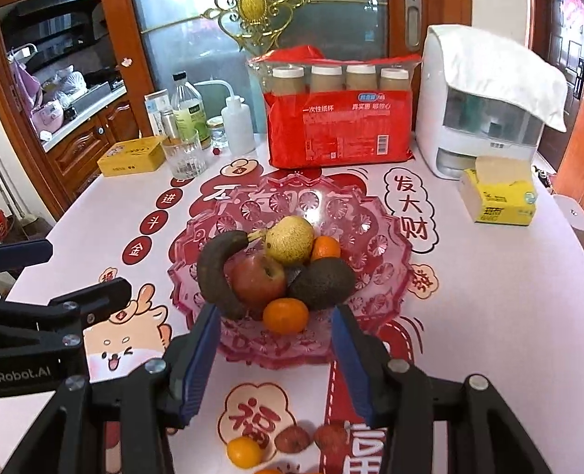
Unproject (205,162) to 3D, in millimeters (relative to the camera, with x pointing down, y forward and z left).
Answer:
(-161, 575, 185)

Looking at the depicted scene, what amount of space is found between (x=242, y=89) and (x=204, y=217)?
1.442 ft

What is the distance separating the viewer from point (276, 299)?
0.988 ft

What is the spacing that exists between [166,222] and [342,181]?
32.5 centimetres

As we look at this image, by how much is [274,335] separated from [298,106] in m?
0.369

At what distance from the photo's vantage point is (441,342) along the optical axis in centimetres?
28.7

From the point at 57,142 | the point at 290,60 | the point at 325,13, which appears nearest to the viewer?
the point at 290,60

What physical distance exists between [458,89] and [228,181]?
0.447m

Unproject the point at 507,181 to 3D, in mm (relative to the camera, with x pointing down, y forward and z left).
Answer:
(-97, 384, -380)

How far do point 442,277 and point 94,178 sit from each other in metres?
1.713

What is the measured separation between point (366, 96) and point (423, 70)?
0.151 metres

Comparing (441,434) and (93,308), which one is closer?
(93,308)

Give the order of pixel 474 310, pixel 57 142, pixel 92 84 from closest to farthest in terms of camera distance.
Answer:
pixel 474 310
pixel 57 142
pixel 92 84

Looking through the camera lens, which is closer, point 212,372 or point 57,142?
point 212,372

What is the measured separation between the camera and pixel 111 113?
1.380m

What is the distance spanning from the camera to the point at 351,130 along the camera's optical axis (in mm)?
488

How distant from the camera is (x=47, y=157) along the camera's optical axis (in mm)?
919

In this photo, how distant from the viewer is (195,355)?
0.269 feet

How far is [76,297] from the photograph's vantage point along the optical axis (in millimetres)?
103

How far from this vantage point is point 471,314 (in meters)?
0.305

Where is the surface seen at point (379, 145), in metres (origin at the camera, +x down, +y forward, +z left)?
(-0.176, 0.513, -0.171)

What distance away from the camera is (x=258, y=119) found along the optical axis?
68.0cm

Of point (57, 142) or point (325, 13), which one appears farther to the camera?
point (57, 142)
